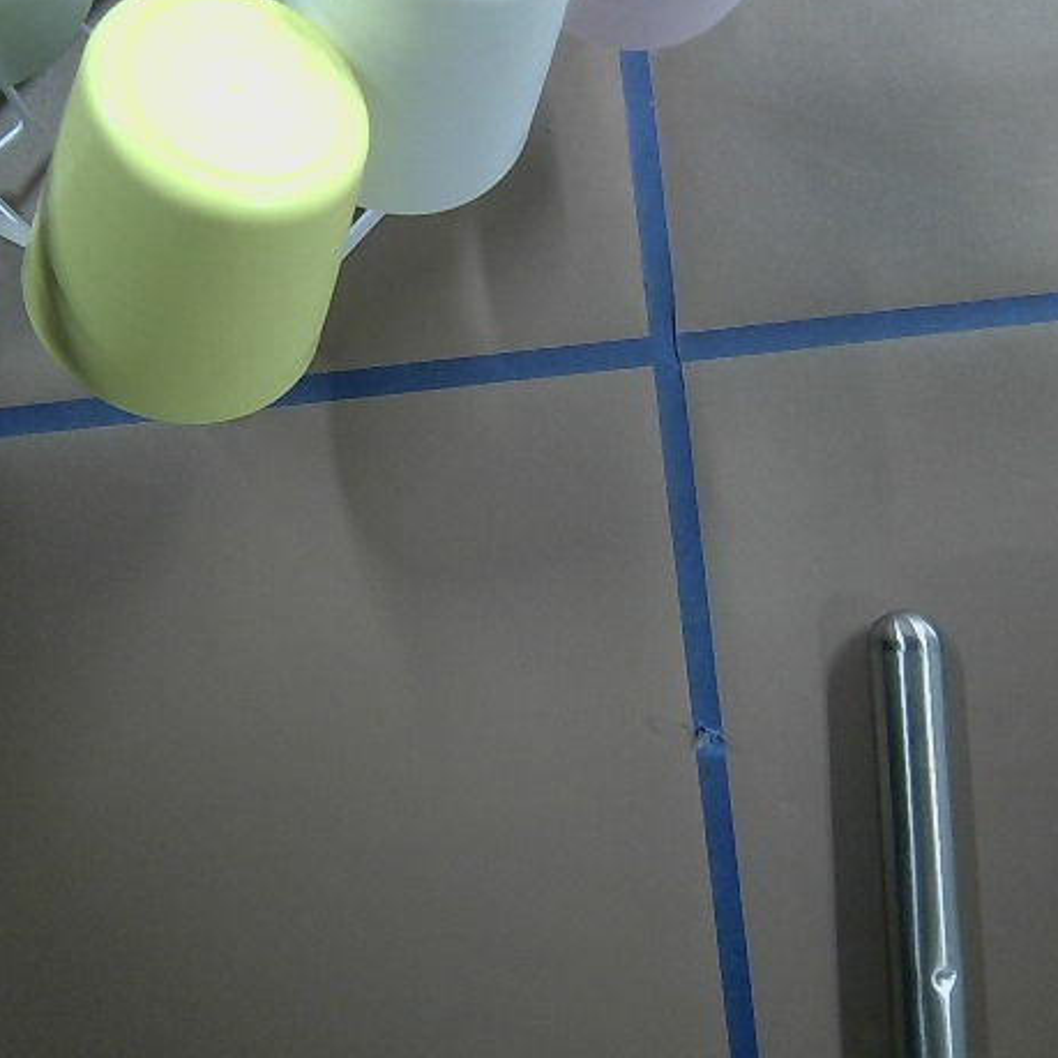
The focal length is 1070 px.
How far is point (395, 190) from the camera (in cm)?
26.5
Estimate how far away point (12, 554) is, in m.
0.358
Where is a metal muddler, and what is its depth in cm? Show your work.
Location: (918, 828)
Edge pixels: (886, 838), (955, 833)
Size in the image = √((955 − 886)² + (838 − 833)²) = 69 px
Actual size ≈ 2.2 cm
Distance from the camera = focal length × actual size ÷ size in the image = 1070 × 2.2 ÷ 69 = 34.1 cm
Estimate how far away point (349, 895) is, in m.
0.363
